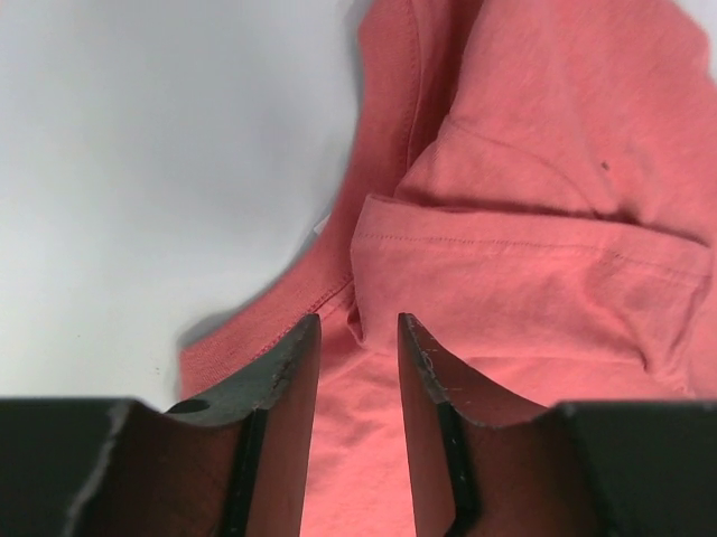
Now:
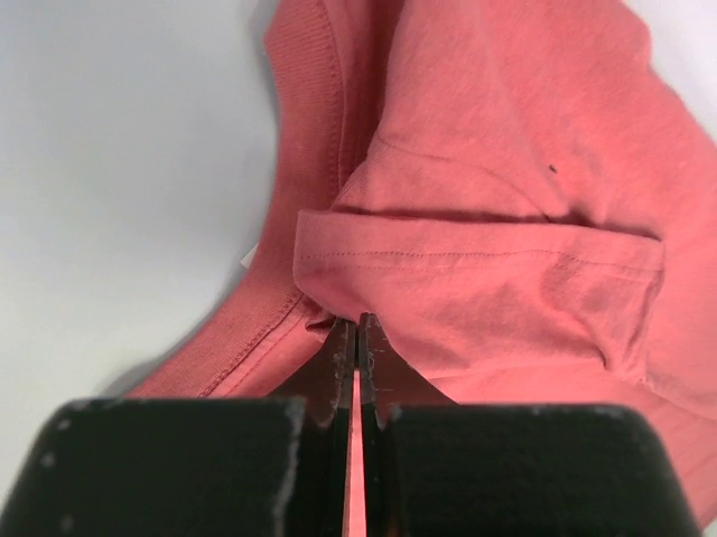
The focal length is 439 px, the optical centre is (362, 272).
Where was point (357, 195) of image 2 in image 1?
[424, 173]
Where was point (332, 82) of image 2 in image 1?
[411, 72]
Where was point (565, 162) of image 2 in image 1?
[617, 160]
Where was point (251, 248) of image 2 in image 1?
[324, 218]
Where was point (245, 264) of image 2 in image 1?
[317, 231]
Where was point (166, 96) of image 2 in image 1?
[269, 77]
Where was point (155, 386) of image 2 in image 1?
[228, 334]
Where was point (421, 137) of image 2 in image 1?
[488, 124]
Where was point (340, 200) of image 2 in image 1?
[407, 178]
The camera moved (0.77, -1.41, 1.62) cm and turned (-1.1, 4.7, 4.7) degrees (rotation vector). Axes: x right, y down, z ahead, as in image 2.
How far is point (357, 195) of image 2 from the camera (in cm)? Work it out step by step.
Match in image 1: (424, 173)
Lens distortion: small
Corrected for the turn = (424, 173) rotated by (1.1, -4.7, -4.7) degrees = (379, 162)
Parallax in y = 162 - 195 = -33 px
Pixels from centre = 162 - 272 = -110 px
Depth = (focal length * move down - pixels from centre * move ahead) / parallax = (439 * (-1.41) - (-110) * 1.62) / (-33) = (-618.99 - (-178.2)) / (-33) = -440.79 / (-33) = 13.4 cm
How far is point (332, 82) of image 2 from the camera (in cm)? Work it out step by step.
Match in image 1: (411, 72)
Lens distortion: small
Corrected for the turn = (411, 72) rotated by (1.1, -4.7, -4.7) degrees = (358, 61)
Parallax in x = 358 - 332 = 26 px
Pixels from centre = 358 - 362 = -4 px
Depth = (focal length * move right - pixels from centre * move ahead) / parallax = (439 * 0.77 - (-4) * 1.62) / 26 = (338.03 - (-6.48)) / 26 = 344.51 / 26 = 13.3 cm
